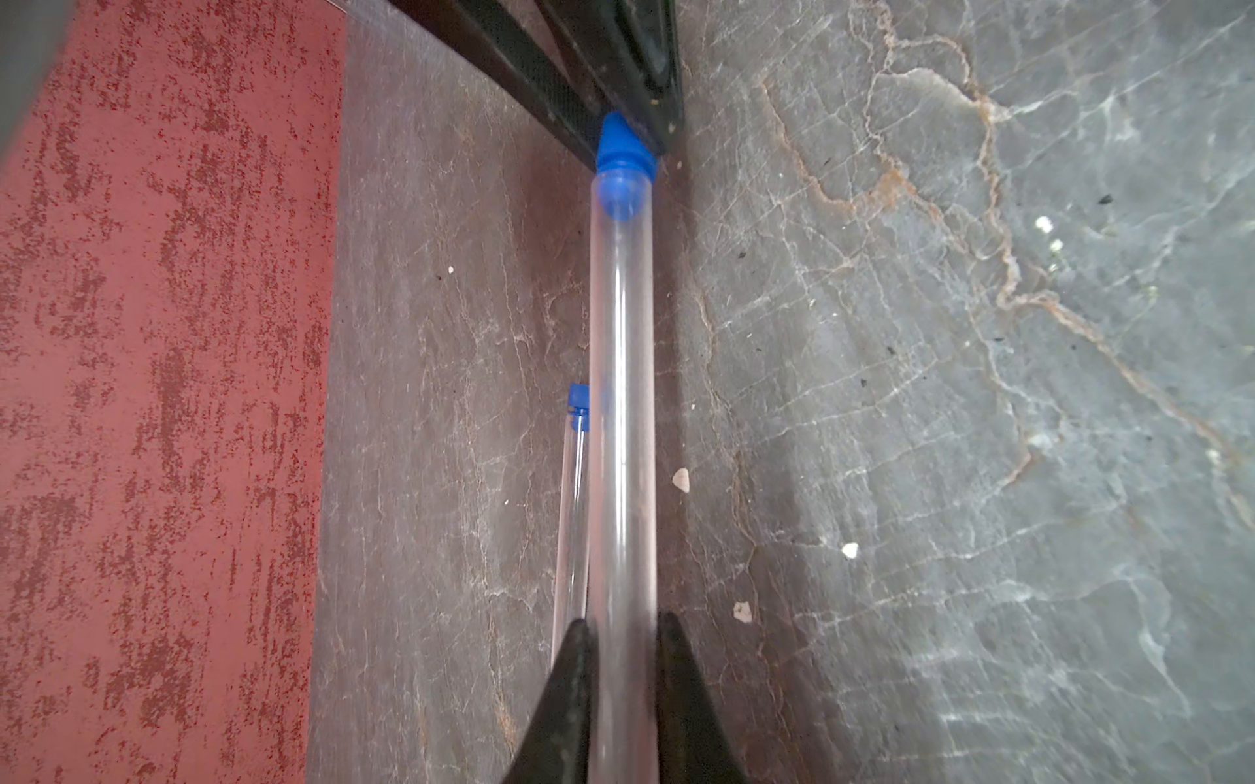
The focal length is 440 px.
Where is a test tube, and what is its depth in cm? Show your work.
Position in the image: (621, 276)
Edges: (589, 448), (654, 448)
Apparent size = 654 - 589 = 65 px
Physical size ≈ 1.4 cm
Depth = focal length × physical size / apparent size = 440 × 1.4 / 65 = 9.5 cm
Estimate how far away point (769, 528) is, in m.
0.15
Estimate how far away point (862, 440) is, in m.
0.14
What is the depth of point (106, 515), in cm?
38.0
